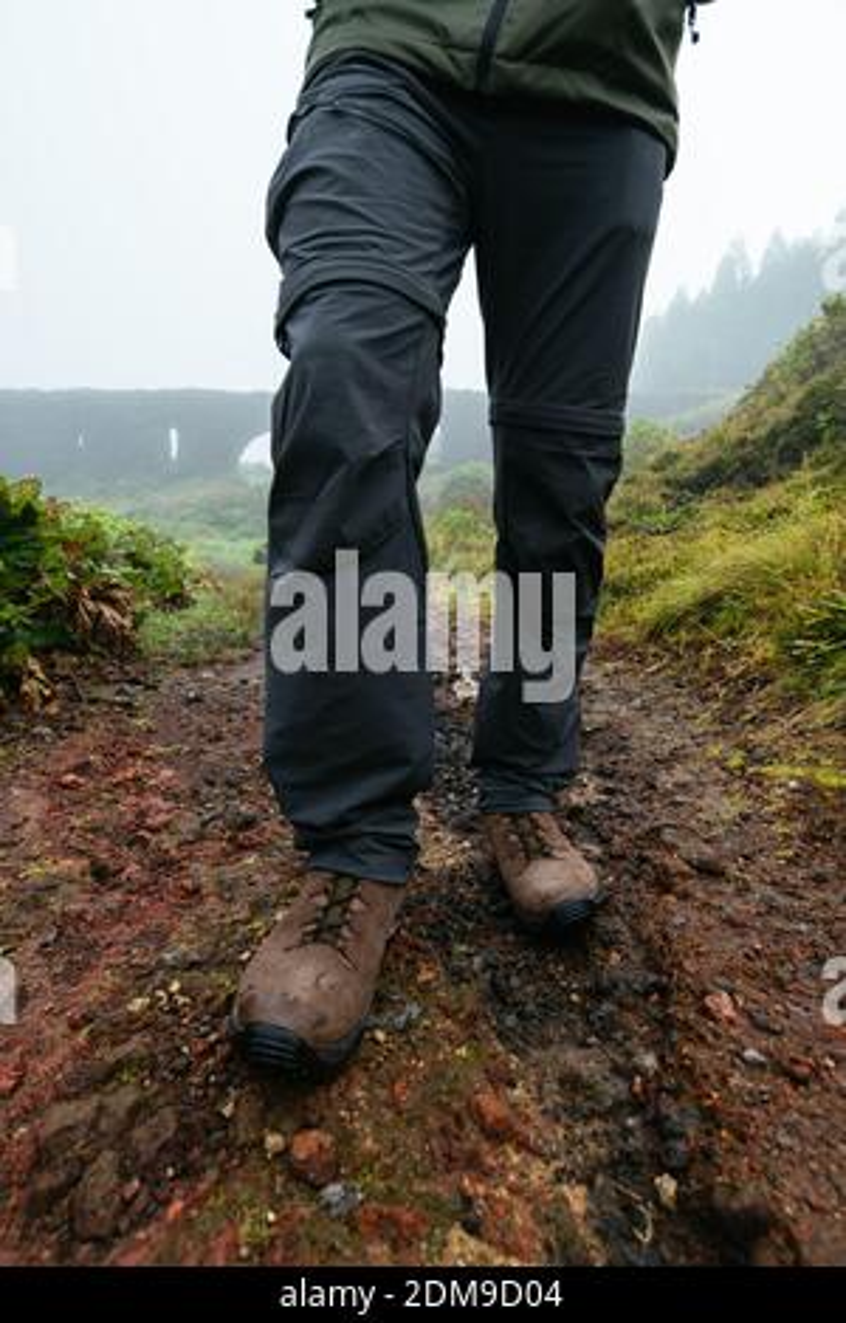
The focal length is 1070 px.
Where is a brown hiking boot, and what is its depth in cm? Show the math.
Position in the image: (317, 974)
Opposite edges: (269, 1067), (365, 881)
Size in pixels = √((365 - 269)² + (1067 - 881)²) = 209 px
Physical size ≈ 17.9 cm
Depth = focal length × physical size / size in pixels = 1070 × 17.9 / 209 = 91.6 cm
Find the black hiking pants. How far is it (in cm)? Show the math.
Position in the image: (384, 407)
Opposite edges: (390, 881), (480, 97)
Size in pixels = √((480 - 390)² + (881 - 97)²) = 789 px
Physical size ≈ 74.3 cm
Depth = focal length × physical size / size in pixels = 1070 × 74.3 / 789 = 100.8 cm
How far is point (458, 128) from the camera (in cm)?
104.4
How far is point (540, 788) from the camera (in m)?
1.24
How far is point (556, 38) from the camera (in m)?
1.03
